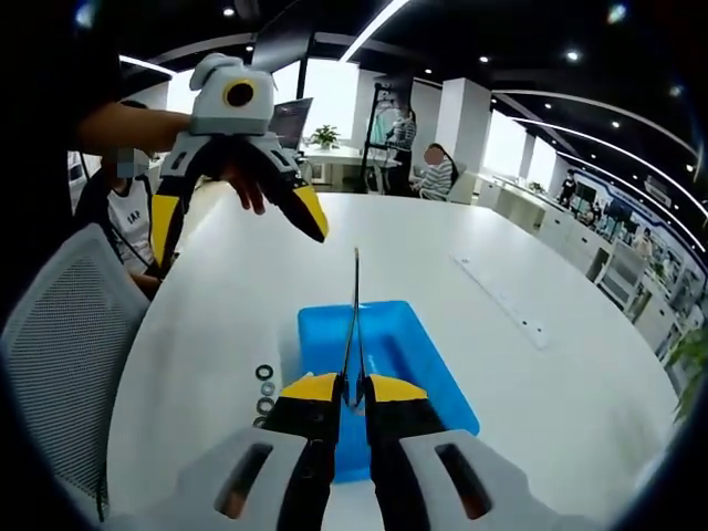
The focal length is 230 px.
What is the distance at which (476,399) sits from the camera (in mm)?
206

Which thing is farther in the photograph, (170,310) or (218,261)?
(218,261)

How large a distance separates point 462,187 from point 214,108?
4.069 metres

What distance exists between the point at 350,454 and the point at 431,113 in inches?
189.88

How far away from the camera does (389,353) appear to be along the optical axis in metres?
0.255

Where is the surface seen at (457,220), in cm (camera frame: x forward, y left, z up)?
(73.1, -34.7, 17.0)

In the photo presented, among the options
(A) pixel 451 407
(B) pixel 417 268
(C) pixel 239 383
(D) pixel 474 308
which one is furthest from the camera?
(B) pixel 417 268

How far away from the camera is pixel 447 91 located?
3141 millimetres

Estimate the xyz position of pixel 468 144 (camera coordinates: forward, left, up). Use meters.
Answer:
(3.412, -2.037, 2.271)

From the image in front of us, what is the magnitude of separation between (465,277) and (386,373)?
283mm

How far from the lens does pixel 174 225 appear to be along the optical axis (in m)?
0.115

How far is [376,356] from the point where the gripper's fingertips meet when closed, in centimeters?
13.0

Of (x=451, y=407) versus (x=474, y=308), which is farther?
(x=474, y=308)

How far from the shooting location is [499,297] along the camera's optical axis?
1.246ft

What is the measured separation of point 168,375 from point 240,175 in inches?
9.06

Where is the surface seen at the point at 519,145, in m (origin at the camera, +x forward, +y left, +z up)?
(3.865, -3.817, 2.911)

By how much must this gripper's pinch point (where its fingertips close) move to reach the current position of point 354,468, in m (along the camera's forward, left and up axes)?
(0.016, 0.005, -0.101)

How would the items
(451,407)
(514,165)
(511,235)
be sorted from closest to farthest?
(451,407) < (511,235) < (514,165)

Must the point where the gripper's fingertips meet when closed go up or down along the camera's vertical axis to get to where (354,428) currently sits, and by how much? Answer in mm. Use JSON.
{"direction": "down", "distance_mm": 80}

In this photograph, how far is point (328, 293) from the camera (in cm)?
33.8

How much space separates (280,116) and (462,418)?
1128mm

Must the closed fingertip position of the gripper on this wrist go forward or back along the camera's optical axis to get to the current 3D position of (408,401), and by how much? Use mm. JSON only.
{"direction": "back", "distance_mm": 46}

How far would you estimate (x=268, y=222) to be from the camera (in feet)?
1.735

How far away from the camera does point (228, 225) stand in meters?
0.502

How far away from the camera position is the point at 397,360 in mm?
246

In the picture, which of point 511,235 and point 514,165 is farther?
point 514,165

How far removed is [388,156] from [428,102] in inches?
101.68
